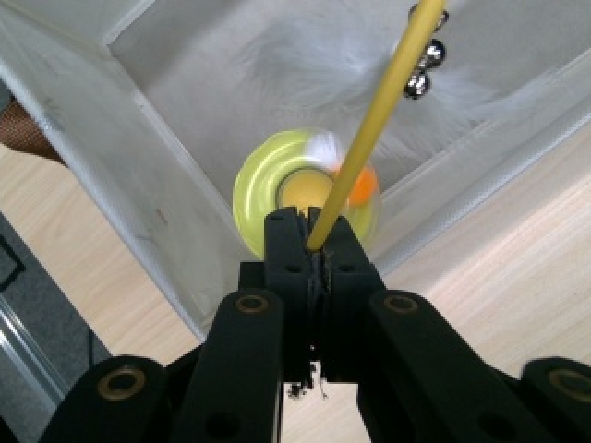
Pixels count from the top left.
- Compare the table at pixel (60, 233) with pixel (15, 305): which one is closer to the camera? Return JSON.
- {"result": "table at pixel (60, 233)"}
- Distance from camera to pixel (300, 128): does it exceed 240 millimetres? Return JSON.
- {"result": true}
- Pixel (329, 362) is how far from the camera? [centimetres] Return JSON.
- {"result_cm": 8.7}
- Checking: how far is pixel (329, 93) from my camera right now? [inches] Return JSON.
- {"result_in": 13.7}
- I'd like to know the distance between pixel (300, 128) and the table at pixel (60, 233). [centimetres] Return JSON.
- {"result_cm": 25.6}
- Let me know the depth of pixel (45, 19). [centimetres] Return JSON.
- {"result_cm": 27.0}
